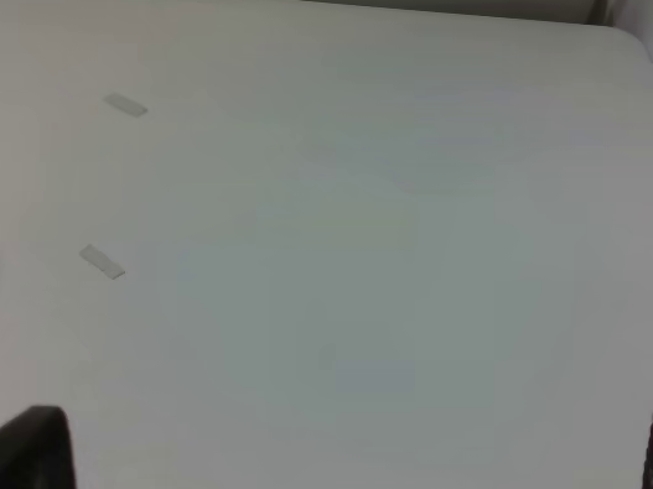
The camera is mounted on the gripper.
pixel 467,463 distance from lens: 38.5 centimetres
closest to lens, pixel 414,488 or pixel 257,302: pixel 414,488
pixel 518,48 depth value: 66.7 centimetres
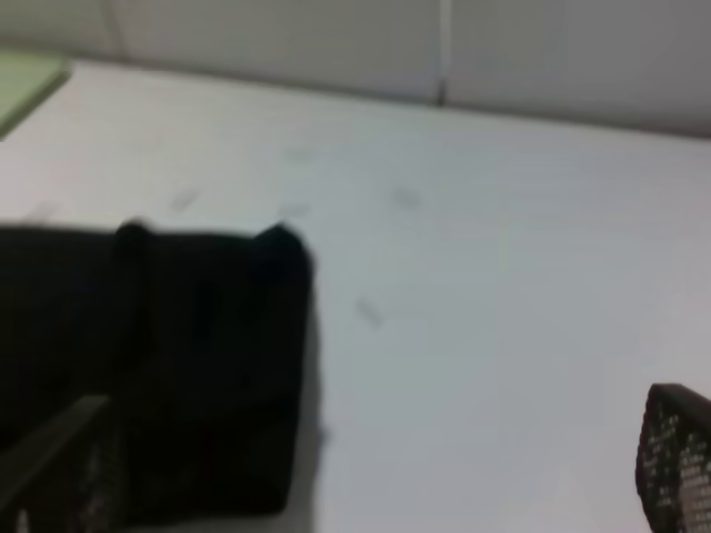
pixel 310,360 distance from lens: 36.9 centimetres
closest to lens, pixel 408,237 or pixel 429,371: pixel 429,371
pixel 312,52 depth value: 56.5 centimetres
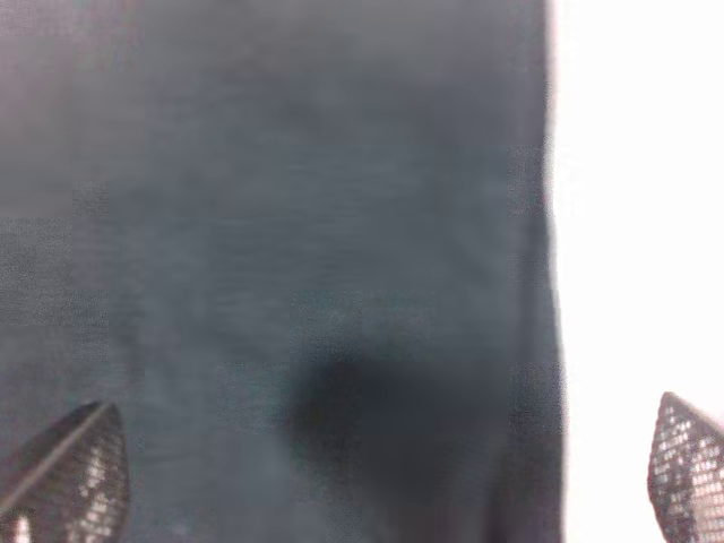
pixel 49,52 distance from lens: 14.6 centimetres
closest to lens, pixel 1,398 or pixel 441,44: pixel 441,44
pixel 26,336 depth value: 16.0 centimetres
